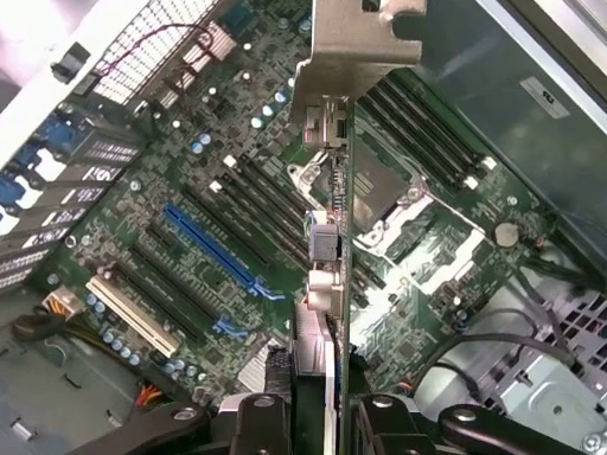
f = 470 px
depth at the surface at x=100, y=328	37 cm
depth at the surface at x=471, y=373	40 cm
depth at the surface at x=256, y=76	36 cm
depth at the surface at x=228, y=122	36 cm
depth at the surface at x=127, y=367	38 cm
depth at the surface at x=523, y=138	32 cm
